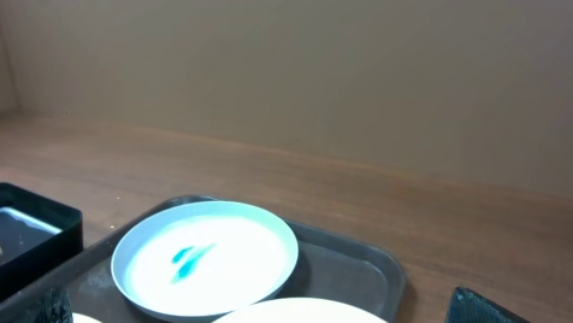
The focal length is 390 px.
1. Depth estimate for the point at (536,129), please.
21.0 inches
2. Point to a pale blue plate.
(205,262)
